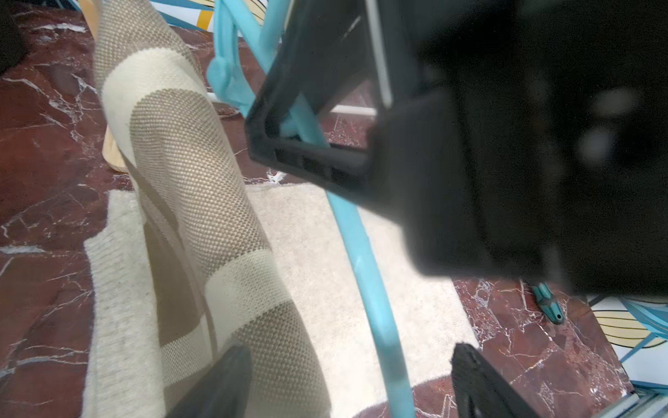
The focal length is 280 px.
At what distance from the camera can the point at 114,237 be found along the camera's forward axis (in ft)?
1.061

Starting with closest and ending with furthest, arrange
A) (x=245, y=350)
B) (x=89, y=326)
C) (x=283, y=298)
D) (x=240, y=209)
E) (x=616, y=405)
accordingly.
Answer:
(x=245, y=350) < (x=283, y=298) < (x=240, y=209) < (x=89, y=326) < (x=616, y=405)

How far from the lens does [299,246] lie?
1.237 feet

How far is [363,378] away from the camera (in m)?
0.337

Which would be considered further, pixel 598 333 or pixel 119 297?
pixel 598 333

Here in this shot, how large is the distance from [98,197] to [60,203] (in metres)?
0.035

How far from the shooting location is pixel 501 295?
462 mm

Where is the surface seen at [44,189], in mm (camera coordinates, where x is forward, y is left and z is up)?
(337, 328, 21)

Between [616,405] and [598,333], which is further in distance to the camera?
[598,333]

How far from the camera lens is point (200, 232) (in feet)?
0.525

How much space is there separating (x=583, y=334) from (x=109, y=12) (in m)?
0.732

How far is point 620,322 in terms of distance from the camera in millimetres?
523

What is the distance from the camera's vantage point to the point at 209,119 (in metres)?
0.191

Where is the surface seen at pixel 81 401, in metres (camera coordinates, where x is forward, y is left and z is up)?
(0.277, 0.229, -0.163)

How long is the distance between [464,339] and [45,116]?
2.028 feet

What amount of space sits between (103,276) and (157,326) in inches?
2.98

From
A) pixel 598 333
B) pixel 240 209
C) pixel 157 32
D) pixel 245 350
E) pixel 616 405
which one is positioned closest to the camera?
pixel 245 350

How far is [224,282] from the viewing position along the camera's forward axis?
147 mm

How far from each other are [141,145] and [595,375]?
0.686m

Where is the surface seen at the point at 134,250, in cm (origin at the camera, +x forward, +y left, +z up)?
(32.1, 21.7, -4.1)

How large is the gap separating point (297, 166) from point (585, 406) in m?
0.603

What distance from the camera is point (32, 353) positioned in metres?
0.280

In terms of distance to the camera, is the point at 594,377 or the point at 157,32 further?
the point at 594,377
